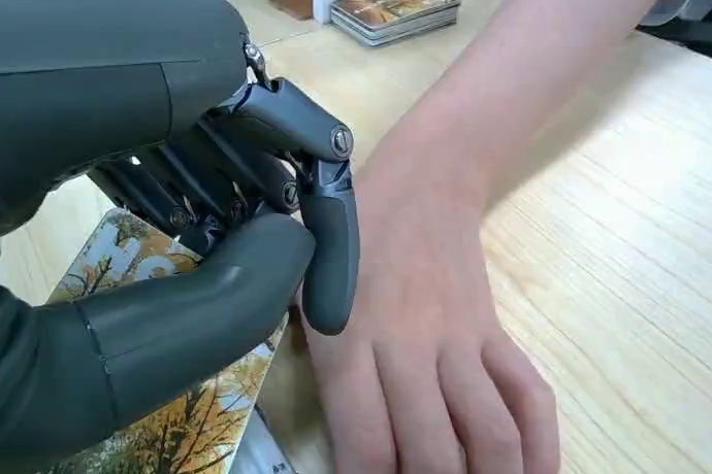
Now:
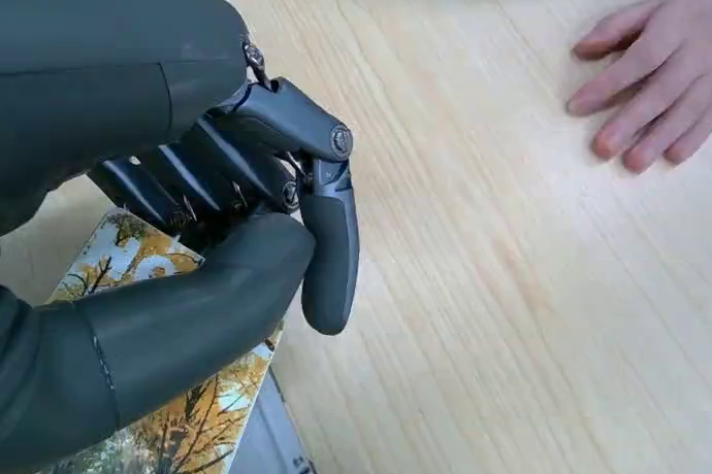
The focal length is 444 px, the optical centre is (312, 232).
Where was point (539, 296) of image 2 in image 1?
[525, 271]
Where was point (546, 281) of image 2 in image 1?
[529, 256]
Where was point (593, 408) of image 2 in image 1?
[620, 367]
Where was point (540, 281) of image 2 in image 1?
[523, 258]
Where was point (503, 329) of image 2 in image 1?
[495, 309]
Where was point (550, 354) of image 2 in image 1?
[554, 323]
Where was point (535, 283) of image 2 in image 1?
[518, 261]
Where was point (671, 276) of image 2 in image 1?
[661, 224]
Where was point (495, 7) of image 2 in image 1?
[418, 52]
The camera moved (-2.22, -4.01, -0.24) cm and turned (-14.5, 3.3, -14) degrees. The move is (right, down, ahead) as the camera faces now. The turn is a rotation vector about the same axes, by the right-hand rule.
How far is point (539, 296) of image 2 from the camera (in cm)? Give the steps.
Same point in image 1: (525, 271)
Lens distortion: small
Corrected for the turn = (525, 271) rotated by (14.5, -3.3, 14) degrees = (492, 206)
Shift in y = 206 - 296 = -90 px
Pixels from centre = 206 - 232 = -26 px
Depth = (focal length · move down - pixels from centre · move ahead) / shift = (444 · (-4.01) - (-26) · (-0.24)) / (-90) = (-1780.44 - 6.24) / (-90) = -1786.68 / (-90) = 19.9 cm
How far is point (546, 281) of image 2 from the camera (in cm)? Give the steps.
Same point in image 1: (529, 256)
Lens distortion: small
Corrected for the turn = (529, 256) rotated by (14.5, -3.3, 14) degrees = (501, 193)
Shift in y = 193 - 281 = -88 px
Pixels from centre = 193 - 232 = -39 px
Depth = (focal length · move down - pixels from centre · move ahead) / shift = (444 · (-4.01) - (-39) · (-0.24)) / (-88) = (-1780.44 - 9.36) / (-88) = -1789.8 / (-88) = 20.3 cm
